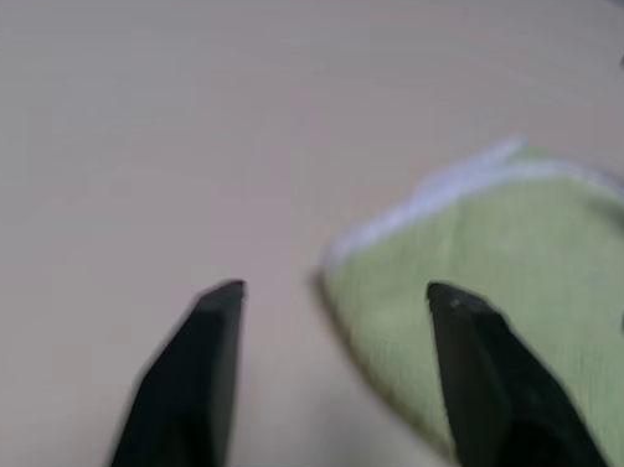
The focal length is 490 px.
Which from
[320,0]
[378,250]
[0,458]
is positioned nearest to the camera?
[0,458]

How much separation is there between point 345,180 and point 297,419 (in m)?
0.155

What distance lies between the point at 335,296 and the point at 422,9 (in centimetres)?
46.0

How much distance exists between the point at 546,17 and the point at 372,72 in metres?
0.317

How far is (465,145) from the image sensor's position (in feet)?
1.108

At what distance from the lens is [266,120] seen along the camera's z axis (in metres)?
0.326

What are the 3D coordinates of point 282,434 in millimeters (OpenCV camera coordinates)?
(-10, 68, 162)

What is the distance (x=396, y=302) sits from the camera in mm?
211

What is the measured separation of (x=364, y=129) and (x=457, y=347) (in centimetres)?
25.4

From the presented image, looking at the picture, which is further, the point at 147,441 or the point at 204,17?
the point at 204,17

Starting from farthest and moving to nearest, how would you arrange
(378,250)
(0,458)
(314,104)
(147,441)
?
(314,104) > (378,250) > (0,458) > (147,441)

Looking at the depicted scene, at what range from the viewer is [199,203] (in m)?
0.254

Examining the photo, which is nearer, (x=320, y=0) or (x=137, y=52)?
(x=137, y=52)

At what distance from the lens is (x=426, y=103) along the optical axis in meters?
0.379

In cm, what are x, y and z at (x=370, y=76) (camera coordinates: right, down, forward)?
(4.6, -12.7, 40.3)

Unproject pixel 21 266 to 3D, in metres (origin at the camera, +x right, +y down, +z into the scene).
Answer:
(-0.126, 0.015, 0.206)

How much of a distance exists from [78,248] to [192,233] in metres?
0.052

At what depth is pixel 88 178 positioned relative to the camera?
0.841 feet

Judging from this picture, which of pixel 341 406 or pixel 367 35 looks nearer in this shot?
pixel 341 406

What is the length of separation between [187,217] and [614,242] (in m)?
0.224

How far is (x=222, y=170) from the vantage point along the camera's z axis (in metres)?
0.278

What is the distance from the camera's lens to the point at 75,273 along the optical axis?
8.16 inches

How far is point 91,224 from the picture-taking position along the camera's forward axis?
9.09 inches
